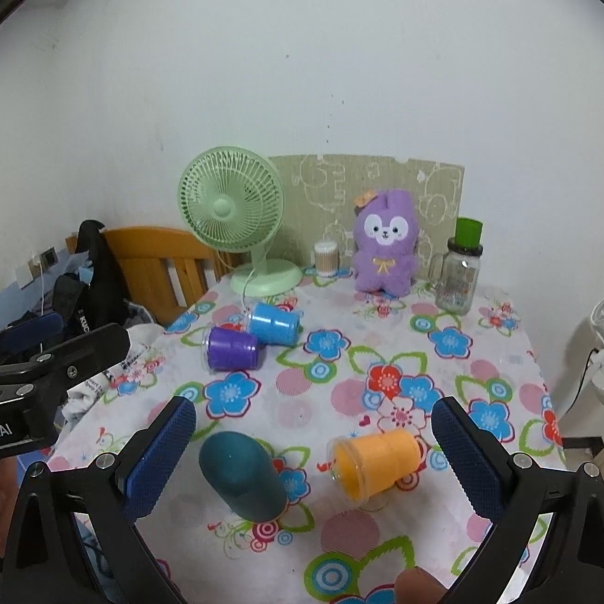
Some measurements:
Is `depth(the blue cup at 274,323) - depth(the teal cup at 243,474)` positive or negative?

positive

Is it accurate to tell a viewer of this photo that the teal cup at 243,474 sits on the left side of the orange cup at 376,462?

yes

If a torch held at the camera lights two identical objects, which ends up lit more strongly, the teal cup at 243,474 or the blue cup at 274,323?

the teal cup

If the blue cup at 274,323 and the orange cup at 376,462 were both pushed leftward across the camera's view, which of the orange cup at 376,462 or the blue cup at 274,323 would be in the lead?

the blue cup

If someone denied that the orange cup at 376,462 is farther from the camera than the purple cup at 232,347, would they be wrong or right?

right

